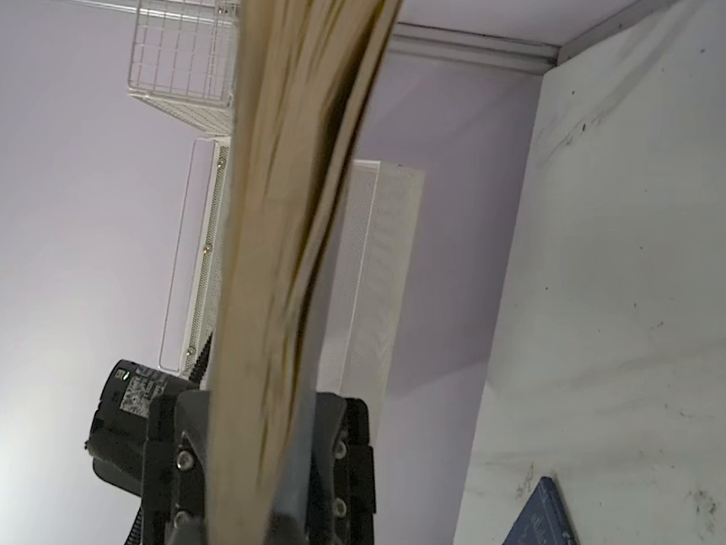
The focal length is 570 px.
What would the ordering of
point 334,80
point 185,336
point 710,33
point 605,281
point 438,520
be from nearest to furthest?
point 334,80 < point 710,33 < point 605,281 < point 185,336 < point 438,520

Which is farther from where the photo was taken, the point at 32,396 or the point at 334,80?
the point at 32,396

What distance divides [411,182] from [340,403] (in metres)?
0.450

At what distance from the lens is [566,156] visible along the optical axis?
651 millimetres

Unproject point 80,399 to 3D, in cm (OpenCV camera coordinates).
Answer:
(-42.7, 18.2, 80.5)

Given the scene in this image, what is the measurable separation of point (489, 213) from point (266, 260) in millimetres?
748

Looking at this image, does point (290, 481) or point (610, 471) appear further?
point (610, 471)

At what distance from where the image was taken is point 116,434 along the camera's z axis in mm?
309

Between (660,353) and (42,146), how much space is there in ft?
2.507

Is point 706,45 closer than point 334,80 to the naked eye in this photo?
No

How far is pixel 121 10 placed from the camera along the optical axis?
73.3cm

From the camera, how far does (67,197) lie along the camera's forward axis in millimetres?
764

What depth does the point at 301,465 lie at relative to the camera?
10.6cm

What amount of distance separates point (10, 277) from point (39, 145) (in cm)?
19.6

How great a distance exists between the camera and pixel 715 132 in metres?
0.426

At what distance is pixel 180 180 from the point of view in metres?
0.770

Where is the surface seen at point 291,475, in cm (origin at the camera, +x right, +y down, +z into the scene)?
(-1.4, 3.3, 10.3)

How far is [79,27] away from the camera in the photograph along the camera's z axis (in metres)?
0.732

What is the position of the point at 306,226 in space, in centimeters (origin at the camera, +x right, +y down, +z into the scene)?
(-1.0, -0.7, 9.8)

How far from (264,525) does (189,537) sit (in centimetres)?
1.5

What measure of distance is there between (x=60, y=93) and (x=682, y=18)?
72.5cm

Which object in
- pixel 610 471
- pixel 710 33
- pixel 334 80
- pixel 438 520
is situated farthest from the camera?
pixel 438 520

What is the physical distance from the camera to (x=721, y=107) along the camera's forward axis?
42.2 cm
